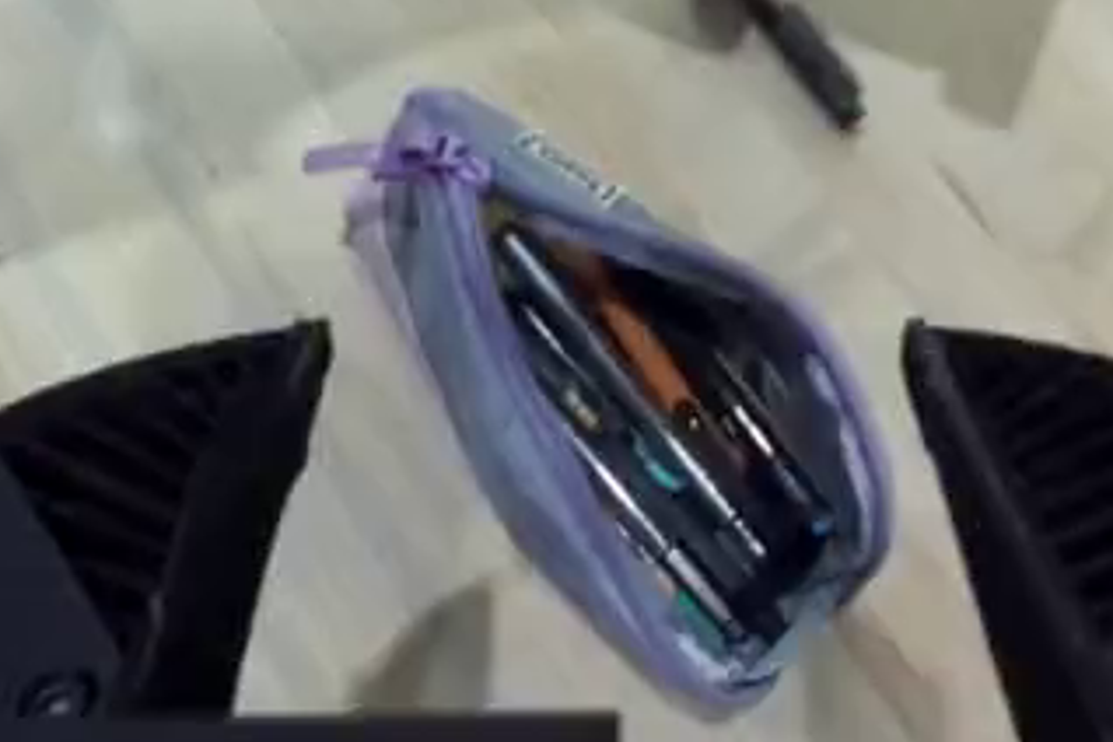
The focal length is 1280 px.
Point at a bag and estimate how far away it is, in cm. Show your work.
Location: (642, 414)
Edges: (438, 88), (801, 633)
Apparent size = sqrt((801 - 438)^2 + (633 - 88)^2) = 655 px
Actual size ≈ 20.9 cm
Distance = focal length * actual size / apparent size = 1280 * 20.9 / 655 = 40.8 cm
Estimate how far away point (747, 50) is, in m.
0.499
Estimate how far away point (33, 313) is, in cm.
45.4
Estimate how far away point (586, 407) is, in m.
0.426
